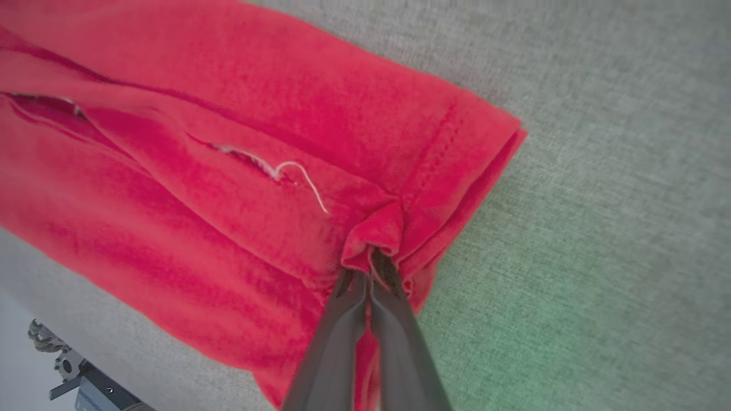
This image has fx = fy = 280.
Query: So how far away from us is the surface at x=477, y=148 in this picture? Give it in mm. Reply in plain English.
Result: The surface at x=477, y=148 is at a depth of 78 mm.
Query: How far is the surface at x=529, y=393 located from the surface at x=176, y=128? Give it in mm. Reply in plain English.
Result: The distance separating the surface at x=529, y=393 and the surface at x=176, y=128 is roughly 154 mm.
Query: how far away is the surface at x=309, y=120 from the camera in this shot
Give it in mm. Reply in plain English.
Result: The surface at x=309, y=120 has a depth from the camera of 92 mm.
Query: Give an estimate of the distance between the surface at x=477, y=148 and the surface at x=309, y=120. Give it in mm. Reply in plain English.
Result: Measured point to point, the surface at x=477, y=148 and the surface at x=309, y=120 are 52 mm apart.
Query: Is the surface at x=176, y=128 or the surface at x=402, y=99 the nearer one? Reply in plain English.
Result: Looking at the surface at x=176, y=128 and the surface at x=402, y=99, the camera sits closer to the surface at x=402, y=99.
